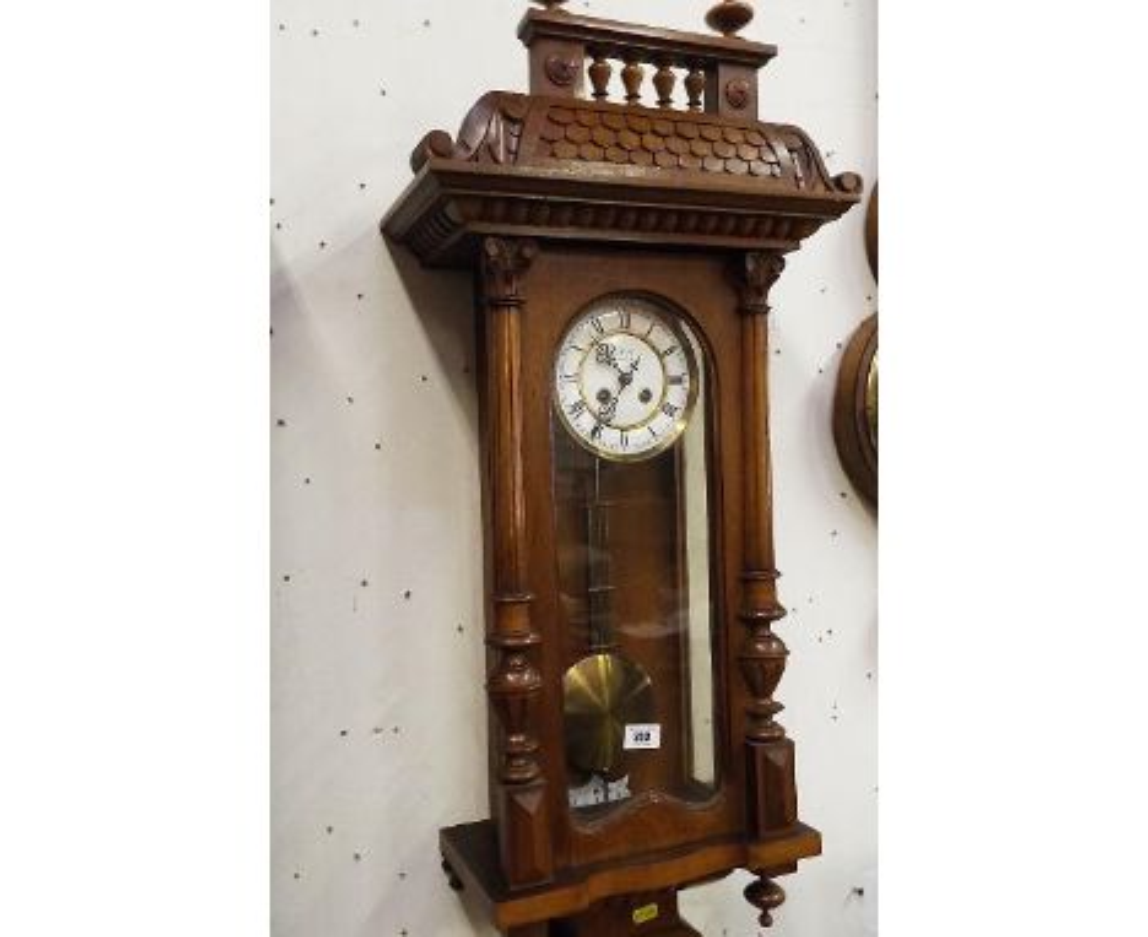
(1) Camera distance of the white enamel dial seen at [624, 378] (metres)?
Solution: 1.378 metres
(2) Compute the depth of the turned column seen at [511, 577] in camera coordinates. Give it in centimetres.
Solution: 130.6 centimetres
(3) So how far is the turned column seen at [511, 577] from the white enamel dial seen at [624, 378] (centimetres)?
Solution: 24.0 centimetres
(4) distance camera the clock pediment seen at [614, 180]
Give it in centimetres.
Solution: 128.5 centimetres
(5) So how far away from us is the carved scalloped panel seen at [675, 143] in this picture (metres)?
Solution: 1.328 metres
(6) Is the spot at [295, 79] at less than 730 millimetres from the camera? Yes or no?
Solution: no
